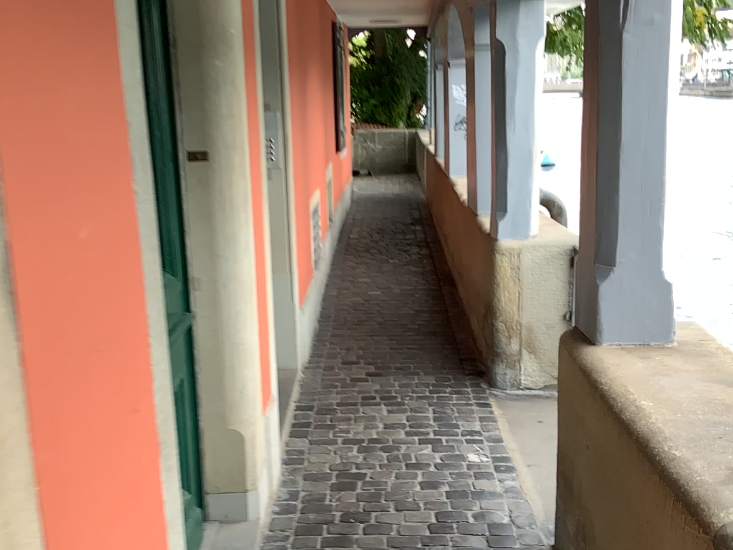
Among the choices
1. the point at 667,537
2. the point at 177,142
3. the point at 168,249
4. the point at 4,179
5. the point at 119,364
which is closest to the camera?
the point at 4,179

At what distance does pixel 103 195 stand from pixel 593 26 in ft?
5.31

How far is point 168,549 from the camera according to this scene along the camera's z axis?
1.52 meters

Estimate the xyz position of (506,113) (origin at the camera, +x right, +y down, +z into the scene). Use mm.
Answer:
(670, -771, 4222)

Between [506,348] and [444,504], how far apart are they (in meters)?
1.42

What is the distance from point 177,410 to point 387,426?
155 cm

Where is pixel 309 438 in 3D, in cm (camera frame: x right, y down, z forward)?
(-25, 71, 379)

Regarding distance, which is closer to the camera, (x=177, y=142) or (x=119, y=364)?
(x=119, y=364)

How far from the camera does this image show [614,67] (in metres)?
2.36

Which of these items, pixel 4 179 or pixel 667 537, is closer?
pixel 4 179

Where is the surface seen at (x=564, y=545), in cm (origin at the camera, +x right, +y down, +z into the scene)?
(60, 83, 265)

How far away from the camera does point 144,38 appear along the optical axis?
7.43ft

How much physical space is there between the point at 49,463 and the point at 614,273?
5.88 feet

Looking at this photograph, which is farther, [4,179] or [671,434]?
[671,434]

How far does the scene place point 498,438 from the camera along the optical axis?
3.78 m

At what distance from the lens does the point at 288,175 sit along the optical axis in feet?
14.1

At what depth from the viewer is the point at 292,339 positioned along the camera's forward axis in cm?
463

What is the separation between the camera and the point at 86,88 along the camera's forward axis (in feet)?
4.03

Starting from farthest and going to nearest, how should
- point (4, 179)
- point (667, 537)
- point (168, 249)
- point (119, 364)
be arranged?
1. point (168, 249)
2. point (667, 537)
3. point (119, 364)
4. point (4, 179)

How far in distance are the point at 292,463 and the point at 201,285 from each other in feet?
3.36

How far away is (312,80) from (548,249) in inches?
66.6

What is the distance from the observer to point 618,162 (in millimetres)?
2389

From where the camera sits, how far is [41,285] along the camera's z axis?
1.03m
